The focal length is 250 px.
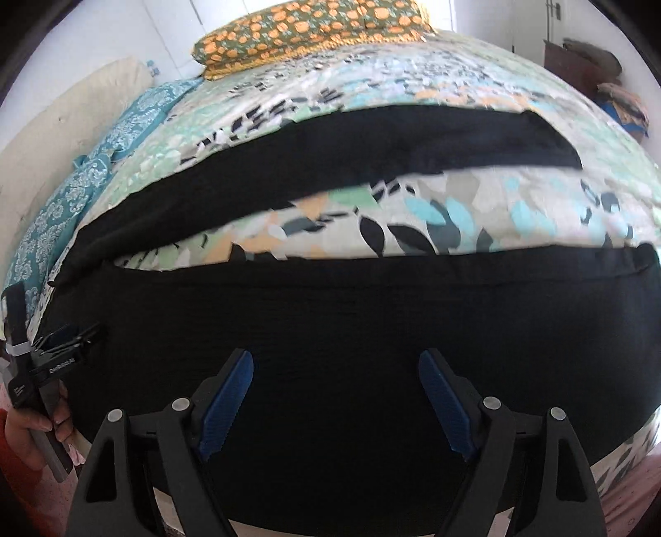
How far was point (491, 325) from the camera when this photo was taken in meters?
0.12

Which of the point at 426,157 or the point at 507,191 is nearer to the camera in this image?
the point at 507,191

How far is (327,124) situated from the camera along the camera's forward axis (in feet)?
0.89

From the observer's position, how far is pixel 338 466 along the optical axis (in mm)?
100

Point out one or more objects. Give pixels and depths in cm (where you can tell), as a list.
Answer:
- cream bolster (62, 123)
- teal patterned cloth (95, 181)
- dark dresser (578, 62)
- leaf-patterned bed cover (454, 215): 16.6 cm
- orange-dotted pillow (305, 32)

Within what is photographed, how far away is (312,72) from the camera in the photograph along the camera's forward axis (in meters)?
0.46

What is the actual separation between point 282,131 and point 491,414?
0.35m

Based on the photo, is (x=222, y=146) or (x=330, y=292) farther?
(x=222, y=146)

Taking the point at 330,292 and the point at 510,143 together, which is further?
the point at 510,143

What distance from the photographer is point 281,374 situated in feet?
0.43

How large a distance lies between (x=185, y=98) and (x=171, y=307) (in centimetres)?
122.2

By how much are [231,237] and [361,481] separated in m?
0.20

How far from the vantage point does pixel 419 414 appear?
105mm

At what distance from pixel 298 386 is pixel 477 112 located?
0.37 m

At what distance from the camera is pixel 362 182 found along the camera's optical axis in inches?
8.09

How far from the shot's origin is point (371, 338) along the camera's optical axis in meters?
0.13

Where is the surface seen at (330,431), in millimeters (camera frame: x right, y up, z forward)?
(-2, -72, 110)

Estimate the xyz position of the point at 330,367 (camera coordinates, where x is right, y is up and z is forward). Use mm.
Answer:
(-2, -43, 129)
